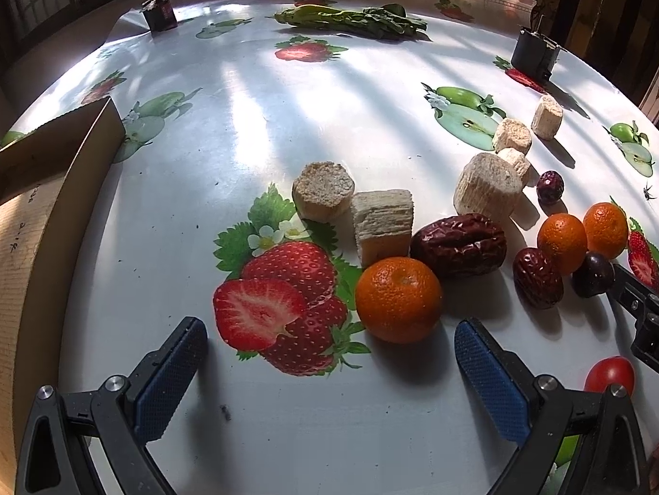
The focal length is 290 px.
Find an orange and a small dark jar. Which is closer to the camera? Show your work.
Orange: pixel (397, 298), depth: about 9.4 cm
Small dark jar: pixel (159, 12), depth: about 35.4 cm
Depths: 9.4 < 35.4
Closer: orange
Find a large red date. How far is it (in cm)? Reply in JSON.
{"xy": [459, 245], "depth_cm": 10.9}
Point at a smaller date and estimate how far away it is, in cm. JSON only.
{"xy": [536, 277], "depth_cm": 10.8}
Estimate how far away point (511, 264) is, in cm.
12.9
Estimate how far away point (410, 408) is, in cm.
9.4
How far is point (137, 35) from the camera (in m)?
0.379
